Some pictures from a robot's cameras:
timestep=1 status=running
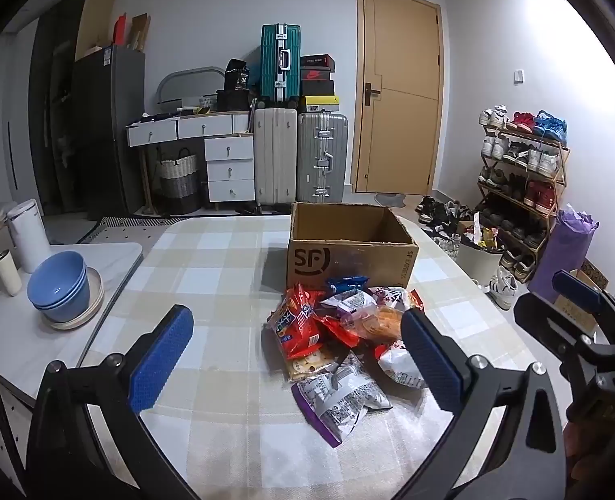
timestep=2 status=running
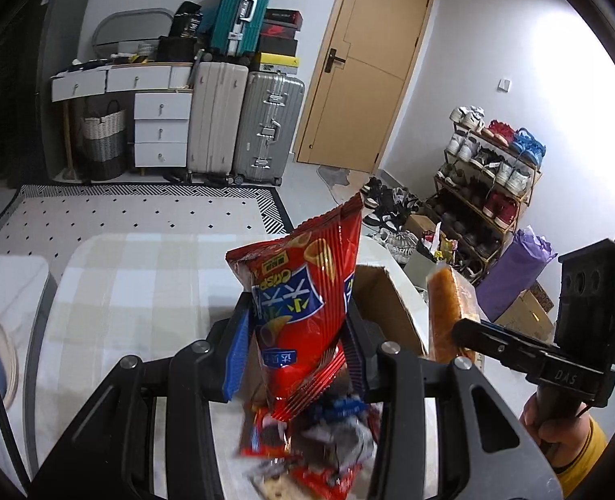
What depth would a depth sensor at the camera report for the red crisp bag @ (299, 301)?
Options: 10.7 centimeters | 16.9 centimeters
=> 10.7 centimeters
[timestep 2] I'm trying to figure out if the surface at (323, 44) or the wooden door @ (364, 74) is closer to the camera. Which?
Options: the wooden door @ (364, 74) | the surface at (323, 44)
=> the surface at (323, 44)
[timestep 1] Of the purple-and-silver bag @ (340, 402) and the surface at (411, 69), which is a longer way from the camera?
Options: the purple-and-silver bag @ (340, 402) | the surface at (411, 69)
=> the surface at (411, 69)
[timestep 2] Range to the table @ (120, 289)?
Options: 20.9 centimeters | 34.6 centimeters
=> 34.6 centimeters
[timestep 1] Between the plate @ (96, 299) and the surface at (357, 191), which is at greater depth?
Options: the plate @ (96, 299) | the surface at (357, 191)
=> the surface at (357, 191)
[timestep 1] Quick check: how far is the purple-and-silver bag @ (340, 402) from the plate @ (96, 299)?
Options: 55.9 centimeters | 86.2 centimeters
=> 55.9 centimeters
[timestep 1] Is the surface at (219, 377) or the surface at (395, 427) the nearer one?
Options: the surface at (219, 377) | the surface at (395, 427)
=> the surface at (395, 427)
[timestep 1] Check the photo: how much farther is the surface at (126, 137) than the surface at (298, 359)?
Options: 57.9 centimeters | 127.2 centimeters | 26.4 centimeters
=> 127.2 centimeters
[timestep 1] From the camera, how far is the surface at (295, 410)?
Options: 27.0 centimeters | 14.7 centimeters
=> 27.0 centimeters
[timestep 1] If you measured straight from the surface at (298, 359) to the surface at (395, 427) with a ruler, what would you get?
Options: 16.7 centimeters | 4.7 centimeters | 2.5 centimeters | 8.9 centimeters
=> 16.7 centimeters
